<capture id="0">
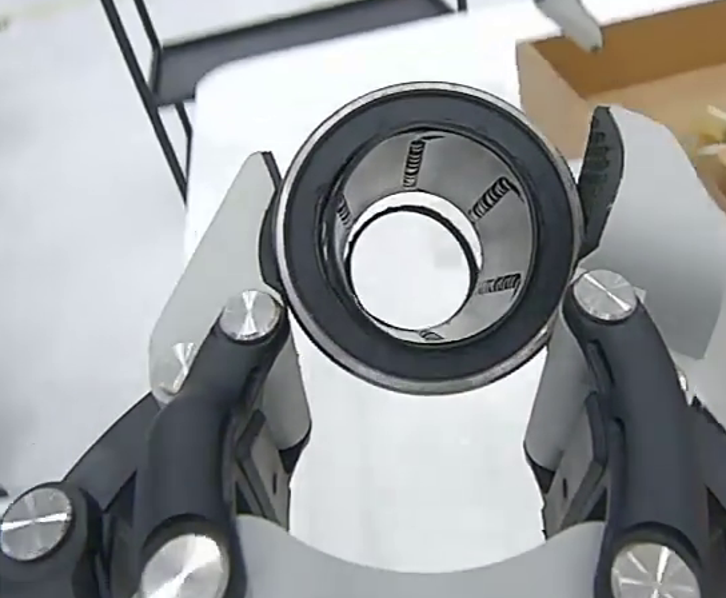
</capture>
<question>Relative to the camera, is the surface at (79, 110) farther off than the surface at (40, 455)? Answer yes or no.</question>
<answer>yes</answer>
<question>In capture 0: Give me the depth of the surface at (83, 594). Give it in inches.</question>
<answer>3.0</answer>
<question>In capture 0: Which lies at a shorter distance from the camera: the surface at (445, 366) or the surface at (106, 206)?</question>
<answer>surface at (445, 366)</answer>
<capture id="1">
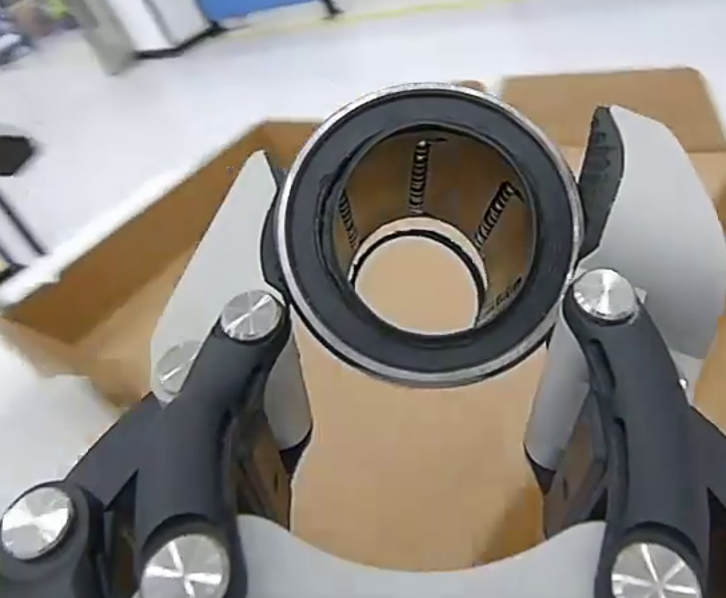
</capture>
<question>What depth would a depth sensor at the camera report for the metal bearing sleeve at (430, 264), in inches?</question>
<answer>16.0</answer>
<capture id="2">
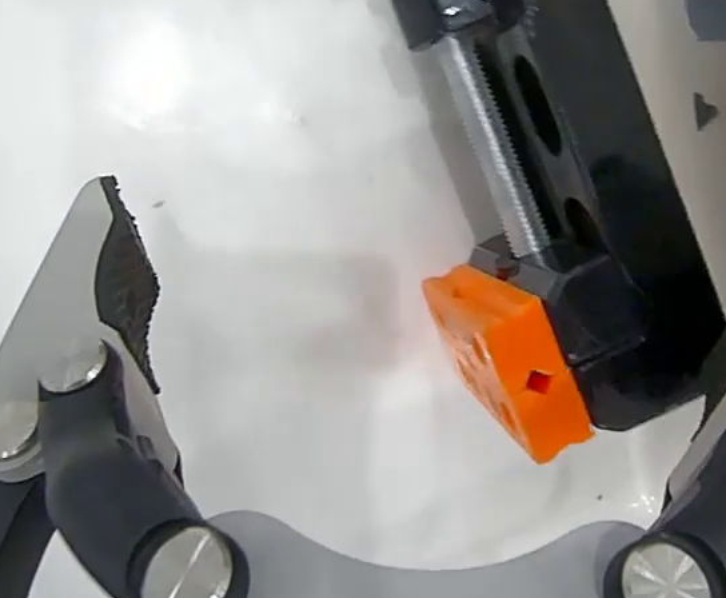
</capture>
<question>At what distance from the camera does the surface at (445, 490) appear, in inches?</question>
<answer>7.5</answer>
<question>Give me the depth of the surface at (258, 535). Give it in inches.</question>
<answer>2.8</answer>
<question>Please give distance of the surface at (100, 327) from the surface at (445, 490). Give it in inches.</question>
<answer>4.7</answer>
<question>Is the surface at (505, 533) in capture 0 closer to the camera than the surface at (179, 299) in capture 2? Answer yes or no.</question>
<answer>no</answer>
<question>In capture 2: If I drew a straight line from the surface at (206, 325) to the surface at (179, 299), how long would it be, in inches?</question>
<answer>0.4</answer>
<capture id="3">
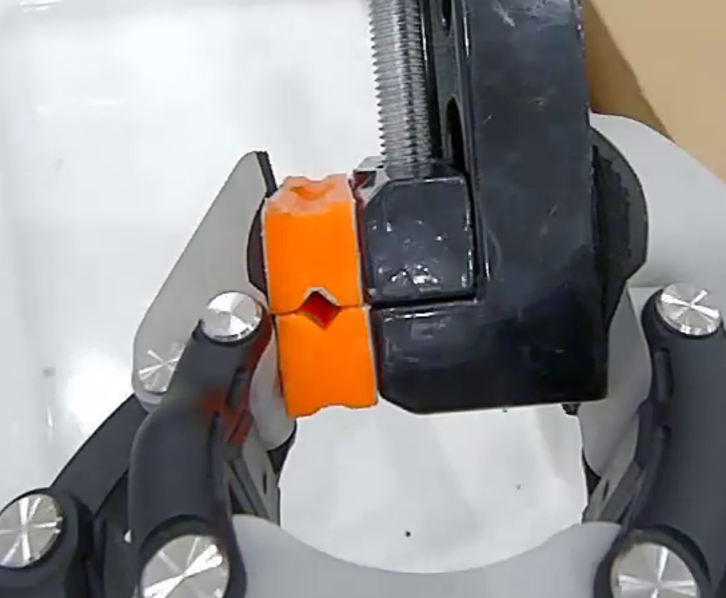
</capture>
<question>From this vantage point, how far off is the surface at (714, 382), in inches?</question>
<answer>3.1</answer>
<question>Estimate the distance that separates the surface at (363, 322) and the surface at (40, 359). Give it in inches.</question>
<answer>7.1</answer>
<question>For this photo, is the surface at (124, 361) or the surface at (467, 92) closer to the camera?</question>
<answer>surface at (467, 92)</answer>
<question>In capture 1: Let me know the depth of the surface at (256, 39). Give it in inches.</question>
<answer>153.9</answer>
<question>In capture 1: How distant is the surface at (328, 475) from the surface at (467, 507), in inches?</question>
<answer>2.9</answer>
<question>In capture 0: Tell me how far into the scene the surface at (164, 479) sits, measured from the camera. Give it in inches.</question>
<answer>3.1</answer>
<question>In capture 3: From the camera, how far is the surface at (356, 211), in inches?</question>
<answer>3.9</answer>
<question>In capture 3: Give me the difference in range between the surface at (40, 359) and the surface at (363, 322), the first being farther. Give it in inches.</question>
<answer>5.6</answer>
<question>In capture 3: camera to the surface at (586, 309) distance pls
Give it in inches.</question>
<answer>3.9</answer>
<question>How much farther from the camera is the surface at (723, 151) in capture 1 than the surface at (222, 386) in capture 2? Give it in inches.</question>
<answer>6.5</answer>
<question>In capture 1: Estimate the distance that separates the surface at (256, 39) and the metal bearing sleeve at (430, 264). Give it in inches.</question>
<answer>153.9</answer>
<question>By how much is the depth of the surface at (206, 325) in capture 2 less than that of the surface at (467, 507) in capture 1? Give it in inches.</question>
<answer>3.8</answer>
